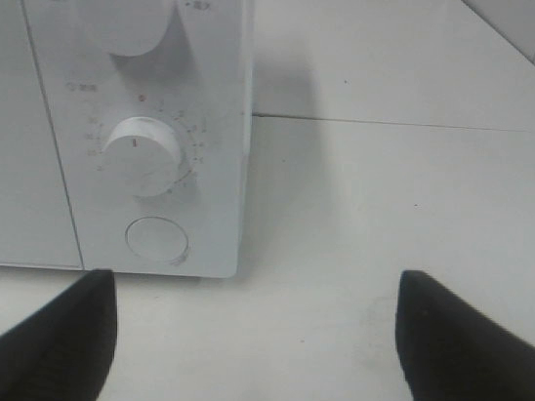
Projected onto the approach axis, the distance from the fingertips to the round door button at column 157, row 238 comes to 14.9 cm.
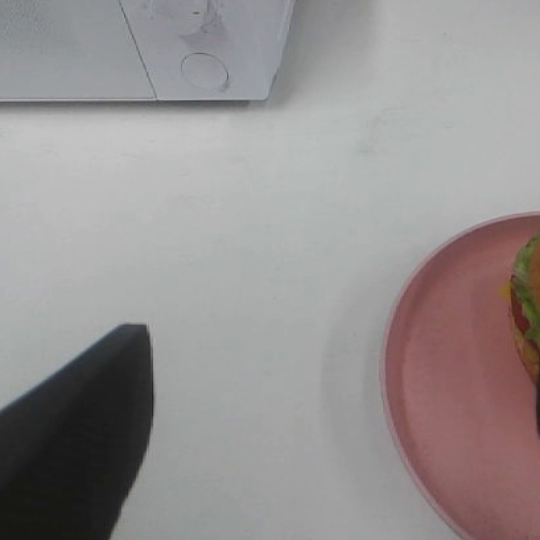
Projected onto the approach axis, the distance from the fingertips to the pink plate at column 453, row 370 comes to 21.1 cm.
